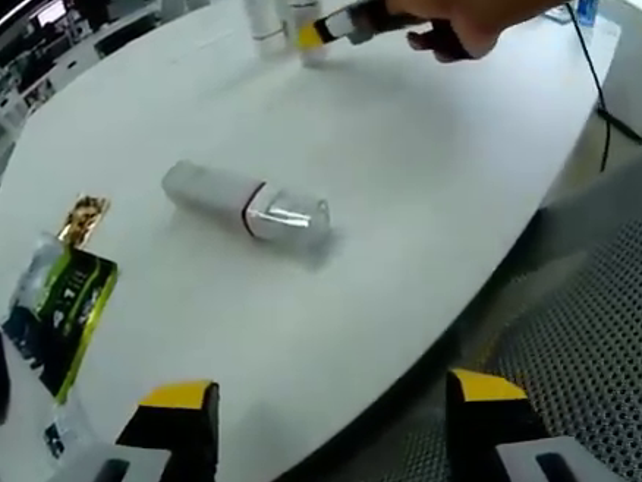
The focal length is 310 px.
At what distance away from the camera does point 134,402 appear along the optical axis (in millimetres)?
139

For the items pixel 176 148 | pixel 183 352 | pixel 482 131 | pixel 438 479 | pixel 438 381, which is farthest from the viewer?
pixel 176 148

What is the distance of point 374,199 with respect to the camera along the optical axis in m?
0.199

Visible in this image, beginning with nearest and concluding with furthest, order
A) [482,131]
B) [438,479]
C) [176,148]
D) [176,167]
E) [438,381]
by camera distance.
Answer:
1. [438,479]
2. [438,381]
3. [176,167]
4. [482,131]
5. [176,148]

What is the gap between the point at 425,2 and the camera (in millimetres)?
166

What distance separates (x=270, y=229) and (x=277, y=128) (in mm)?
127

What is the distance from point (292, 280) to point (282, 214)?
3.7 cm

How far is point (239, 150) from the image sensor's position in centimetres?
24.8

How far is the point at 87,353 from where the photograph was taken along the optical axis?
15.8cm

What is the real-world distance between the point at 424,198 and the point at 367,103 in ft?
0.414

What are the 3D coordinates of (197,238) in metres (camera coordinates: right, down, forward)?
(-0.084, -0.002, 0.200)

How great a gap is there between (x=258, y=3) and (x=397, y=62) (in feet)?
0.618

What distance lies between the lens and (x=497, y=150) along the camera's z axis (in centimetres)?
21.4

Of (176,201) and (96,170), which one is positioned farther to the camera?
(96,170)

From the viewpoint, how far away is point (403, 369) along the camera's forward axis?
0.450ft

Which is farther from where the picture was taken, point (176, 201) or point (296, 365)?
point (176, 201)

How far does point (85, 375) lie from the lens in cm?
14.9

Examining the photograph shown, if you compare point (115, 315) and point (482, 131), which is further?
point (482, 131)

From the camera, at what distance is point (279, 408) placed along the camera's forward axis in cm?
13.4

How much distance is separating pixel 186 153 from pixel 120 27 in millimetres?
2561

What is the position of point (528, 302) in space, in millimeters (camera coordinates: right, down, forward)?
(117, 35, 145)

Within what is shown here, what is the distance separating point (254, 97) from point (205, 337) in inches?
9.86

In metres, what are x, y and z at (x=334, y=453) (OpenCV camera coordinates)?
(0.005, 0.099, 0.121)
